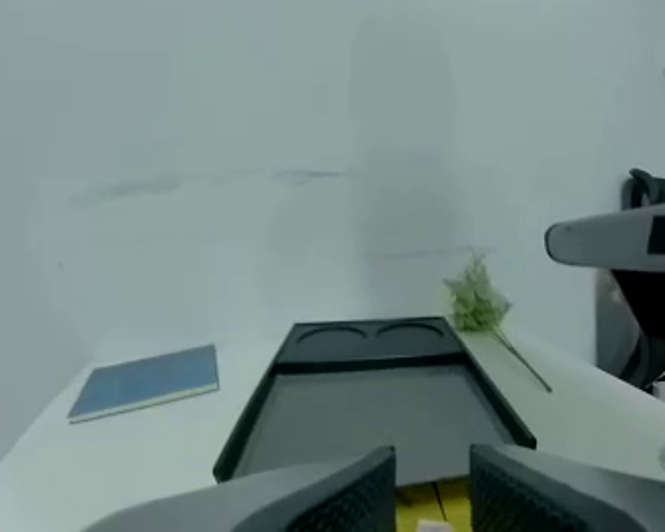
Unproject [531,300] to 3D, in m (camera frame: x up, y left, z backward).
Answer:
(-0.080, -0.495, -0.647)

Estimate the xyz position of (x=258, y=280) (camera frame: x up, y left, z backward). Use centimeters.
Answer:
(-2.3, 13.0, -55.1)

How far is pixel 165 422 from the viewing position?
0.339 m

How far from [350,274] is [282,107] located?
316 millimetres

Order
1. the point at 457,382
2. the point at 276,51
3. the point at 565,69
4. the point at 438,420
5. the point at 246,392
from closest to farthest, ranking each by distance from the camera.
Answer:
the point at 438,420, the point at 457,382, the point at 246,392, the point at 276,51, the point at 565,69

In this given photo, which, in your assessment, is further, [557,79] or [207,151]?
[557,79]

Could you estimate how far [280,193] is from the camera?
53.6 centimetres

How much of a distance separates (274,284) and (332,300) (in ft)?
0.357

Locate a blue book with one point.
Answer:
[143,382]

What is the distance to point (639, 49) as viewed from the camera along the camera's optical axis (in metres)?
0.595

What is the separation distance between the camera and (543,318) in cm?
66.3

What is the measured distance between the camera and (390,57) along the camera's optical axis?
0.524 meters

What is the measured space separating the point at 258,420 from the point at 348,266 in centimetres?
36.5

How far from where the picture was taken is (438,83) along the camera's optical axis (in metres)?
0.543

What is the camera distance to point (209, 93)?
49.3 cm

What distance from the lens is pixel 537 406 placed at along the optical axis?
0.260 meters

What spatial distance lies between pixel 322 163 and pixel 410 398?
42.5cm
